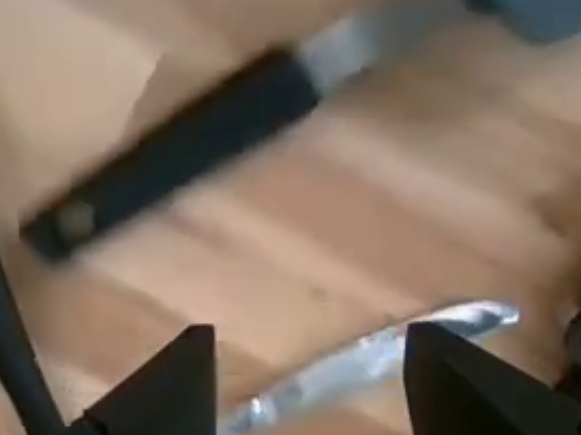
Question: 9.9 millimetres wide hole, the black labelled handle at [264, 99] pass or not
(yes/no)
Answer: No

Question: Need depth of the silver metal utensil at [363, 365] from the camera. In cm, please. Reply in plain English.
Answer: The silver metal utensil at [363, 365] appears at a camera distance of 27 centimetres.

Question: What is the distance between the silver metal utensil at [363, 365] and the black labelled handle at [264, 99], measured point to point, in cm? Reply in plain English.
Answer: Between the silver metal utensil at [363, 365] and the black labelled handle at [264, 99], the distance is 11 centimetres.

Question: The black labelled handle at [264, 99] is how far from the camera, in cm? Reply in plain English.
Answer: The depth of the black labelled handle at [264, 99] is 24 centimetres.

